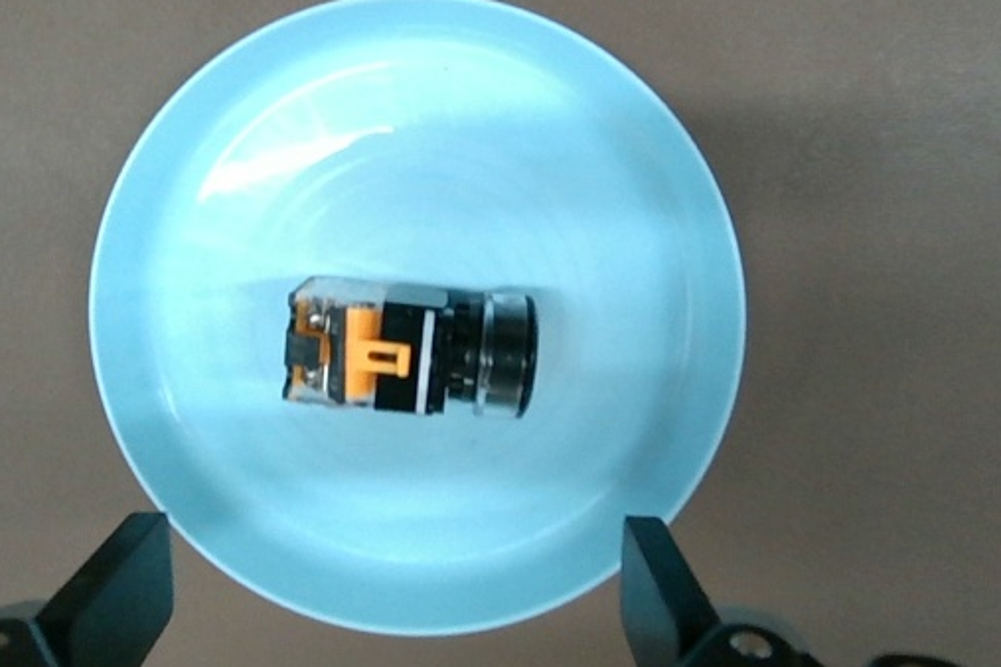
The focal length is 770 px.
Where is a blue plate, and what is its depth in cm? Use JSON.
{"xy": [449, 141], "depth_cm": 22.0}
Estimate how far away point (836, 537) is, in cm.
24.0
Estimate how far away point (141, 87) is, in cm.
22.7
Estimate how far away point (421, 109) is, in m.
0.22
